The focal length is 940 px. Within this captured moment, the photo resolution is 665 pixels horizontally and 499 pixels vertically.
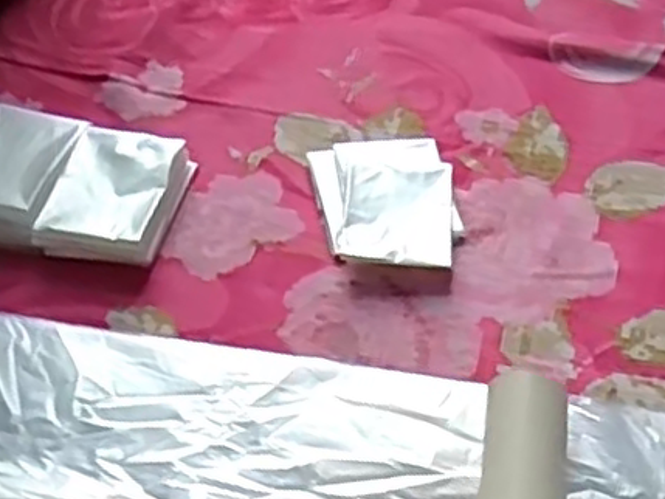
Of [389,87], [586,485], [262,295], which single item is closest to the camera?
[586,485]

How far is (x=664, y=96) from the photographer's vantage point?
0.613m

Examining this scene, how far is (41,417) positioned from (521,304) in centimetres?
26.0

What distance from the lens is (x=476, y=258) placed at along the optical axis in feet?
1.778

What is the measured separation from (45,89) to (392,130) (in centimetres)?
23.8

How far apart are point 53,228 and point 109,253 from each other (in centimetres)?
3.4

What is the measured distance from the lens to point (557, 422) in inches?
17.05

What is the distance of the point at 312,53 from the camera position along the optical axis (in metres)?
0.669

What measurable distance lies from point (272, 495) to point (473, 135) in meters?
0.276

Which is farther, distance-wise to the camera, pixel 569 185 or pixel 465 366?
pixel 569 185

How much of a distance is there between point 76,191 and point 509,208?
0.254 m

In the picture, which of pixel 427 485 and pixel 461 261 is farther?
pixel 461 261

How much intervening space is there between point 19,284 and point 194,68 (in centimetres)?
20.2

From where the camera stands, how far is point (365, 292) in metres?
0.534

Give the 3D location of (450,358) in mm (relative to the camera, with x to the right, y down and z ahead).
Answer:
(63, 59, 503)

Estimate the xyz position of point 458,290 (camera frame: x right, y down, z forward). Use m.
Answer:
(0.071, 0.023, 0.529)

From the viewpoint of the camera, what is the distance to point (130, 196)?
0.561 metres

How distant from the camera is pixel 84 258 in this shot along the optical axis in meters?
0.558

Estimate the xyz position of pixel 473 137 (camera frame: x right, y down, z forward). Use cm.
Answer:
(9.2, -7.3, 61.0)

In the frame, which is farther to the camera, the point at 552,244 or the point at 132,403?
the point at 552,244

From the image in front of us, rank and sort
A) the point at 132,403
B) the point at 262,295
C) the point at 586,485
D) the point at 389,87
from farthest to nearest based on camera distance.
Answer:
1. the point at 389,87
2. the point at 262,295
3. the point at 132,403
4. the point at 586,485

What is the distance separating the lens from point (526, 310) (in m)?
0.516

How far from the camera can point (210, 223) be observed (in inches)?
22.63
